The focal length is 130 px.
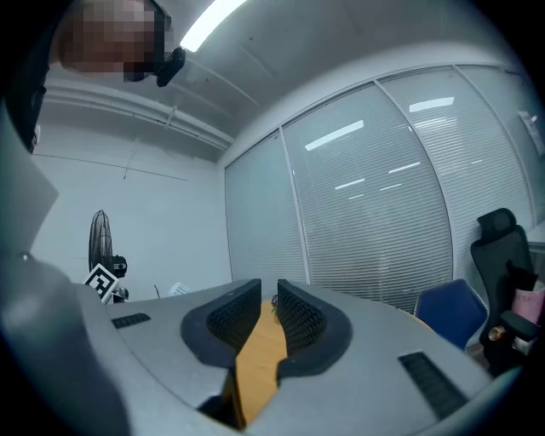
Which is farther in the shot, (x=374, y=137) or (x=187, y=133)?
(x=187, y=133)

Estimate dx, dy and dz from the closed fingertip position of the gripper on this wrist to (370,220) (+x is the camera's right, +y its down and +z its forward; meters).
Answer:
(0.704, -0.021, 0.663)

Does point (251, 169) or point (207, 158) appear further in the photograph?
point (207, 158)

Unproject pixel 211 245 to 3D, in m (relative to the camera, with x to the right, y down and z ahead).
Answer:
(-0.857, 0.423, 1.742)

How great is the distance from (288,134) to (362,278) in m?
1.525

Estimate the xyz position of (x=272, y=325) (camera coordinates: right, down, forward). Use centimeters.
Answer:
(0.9, 51.7, 50.2)

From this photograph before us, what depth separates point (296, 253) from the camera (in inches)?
43.76

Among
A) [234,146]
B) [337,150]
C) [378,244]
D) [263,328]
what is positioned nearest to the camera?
[263,328]

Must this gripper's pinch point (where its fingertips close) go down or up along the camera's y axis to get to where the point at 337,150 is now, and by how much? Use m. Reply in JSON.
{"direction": "up", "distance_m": 0.608}

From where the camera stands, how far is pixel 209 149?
7.252 feet

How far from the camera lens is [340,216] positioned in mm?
912

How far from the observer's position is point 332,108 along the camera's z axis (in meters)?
0.963

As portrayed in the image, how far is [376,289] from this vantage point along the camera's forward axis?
0.680 m

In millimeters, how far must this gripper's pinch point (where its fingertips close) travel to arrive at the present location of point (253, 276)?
1487

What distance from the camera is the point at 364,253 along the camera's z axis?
0.778 m

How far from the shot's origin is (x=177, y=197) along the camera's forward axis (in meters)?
1.574

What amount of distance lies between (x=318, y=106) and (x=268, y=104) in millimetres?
844

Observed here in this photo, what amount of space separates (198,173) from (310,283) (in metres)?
2.206

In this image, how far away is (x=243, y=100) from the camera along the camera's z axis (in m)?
1.874

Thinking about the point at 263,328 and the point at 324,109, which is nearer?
the point at 263,328

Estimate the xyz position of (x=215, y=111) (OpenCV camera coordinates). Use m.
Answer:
(-1.034, -1.980, 1.913)

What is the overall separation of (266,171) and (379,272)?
140.5 cm

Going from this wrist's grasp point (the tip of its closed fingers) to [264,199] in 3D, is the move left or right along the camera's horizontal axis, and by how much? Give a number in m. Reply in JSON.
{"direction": "left", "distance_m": 0.066}

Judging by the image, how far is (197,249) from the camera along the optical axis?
158.1 cm

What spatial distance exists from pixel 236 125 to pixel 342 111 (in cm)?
178.9

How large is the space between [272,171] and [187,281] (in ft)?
5.556

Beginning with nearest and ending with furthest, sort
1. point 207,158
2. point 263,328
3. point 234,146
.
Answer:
point 263,328
point 234,146
point 207,158
